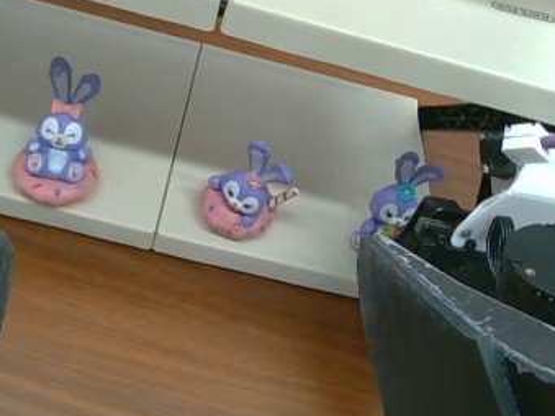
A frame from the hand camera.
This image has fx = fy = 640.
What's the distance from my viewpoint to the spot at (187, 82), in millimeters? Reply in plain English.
The camera sees the spot at (187, 82) at a depth of 584 mm.
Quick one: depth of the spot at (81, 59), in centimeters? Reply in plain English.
From the viewpoint of this photo, the spot at (81, 59) is 56.2 cm away.
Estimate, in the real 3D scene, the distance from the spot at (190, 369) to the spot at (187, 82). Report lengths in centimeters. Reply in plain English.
Measured point to point, the spot at (190, 369) and the spot at (187, 82) are 26.7 cm apart.
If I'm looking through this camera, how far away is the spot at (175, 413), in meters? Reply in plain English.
The distance between the lens and the spot at (175, 413) is 0.421 m.
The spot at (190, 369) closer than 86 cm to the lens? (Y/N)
Y.
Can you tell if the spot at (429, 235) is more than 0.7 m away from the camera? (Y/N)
N.
